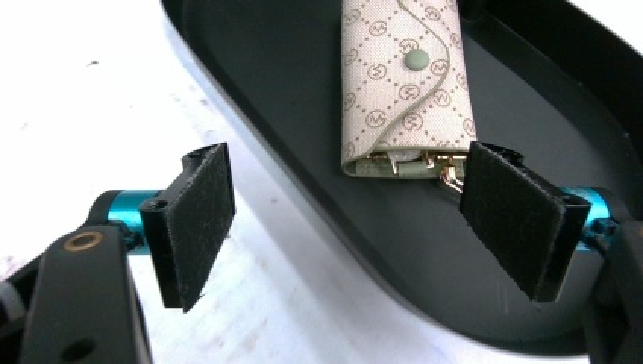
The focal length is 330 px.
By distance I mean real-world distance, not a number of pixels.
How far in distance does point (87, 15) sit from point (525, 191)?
0.252 meters

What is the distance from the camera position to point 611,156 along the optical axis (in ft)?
0.516

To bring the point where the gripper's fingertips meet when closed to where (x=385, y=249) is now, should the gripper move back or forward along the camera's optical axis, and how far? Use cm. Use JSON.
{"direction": "forward", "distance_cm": 3.5}

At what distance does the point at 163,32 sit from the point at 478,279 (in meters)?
0.215

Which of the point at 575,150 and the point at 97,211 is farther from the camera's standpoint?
the point at 575,150

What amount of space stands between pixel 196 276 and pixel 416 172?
0.102 metres

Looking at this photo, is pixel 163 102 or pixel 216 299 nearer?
pixel 216 299

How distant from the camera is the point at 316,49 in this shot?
18.6 centimetres

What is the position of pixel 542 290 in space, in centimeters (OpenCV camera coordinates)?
(5.2, 2.6, 7.7)

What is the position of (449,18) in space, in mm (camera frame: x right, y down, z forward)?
(63, -79, 159)

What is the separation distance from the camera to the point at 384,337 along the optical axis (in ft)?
0.445

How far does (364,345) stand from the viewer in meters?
0.135

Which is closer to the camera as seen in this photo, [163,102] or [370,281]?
[370,281]

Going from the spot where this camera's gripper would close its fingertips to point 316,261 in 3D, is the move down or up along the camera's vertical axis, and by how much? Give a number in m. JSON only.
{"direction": "down", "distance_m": 0.029}

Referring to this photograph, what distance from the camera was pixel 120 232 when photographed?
2.68 inches

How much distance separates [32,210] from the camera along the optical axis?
0.160 m

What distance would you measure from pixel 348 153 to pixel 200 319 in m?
0.094

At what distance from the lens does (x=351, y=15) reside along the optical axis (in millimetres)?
162

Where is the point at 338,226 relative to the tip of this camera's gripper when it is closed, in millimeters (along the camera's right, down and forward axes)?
(-1, 14, 39)

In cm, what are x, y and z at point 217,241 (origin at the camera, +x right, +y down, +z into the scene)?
(-3.0, 1.7, 9.5)

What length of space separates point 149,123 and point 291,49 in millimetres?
88

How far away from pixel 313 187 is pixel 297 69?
2.73 inches

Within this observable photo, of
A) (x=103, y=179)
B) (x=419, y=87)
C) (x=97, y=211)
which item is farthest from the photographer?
(x=103, y=179)

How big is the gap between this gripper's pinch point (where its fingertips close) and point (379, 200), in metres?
0.047

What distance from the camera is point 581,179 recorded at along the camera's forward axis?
15.4cm

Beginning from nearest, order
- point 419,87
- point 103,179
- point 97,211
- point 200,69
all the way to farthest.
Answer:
point 97,211 → point 419,87 → point 103,179 → point 200,69

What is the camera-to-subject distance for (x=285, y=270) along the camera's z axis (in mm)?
146
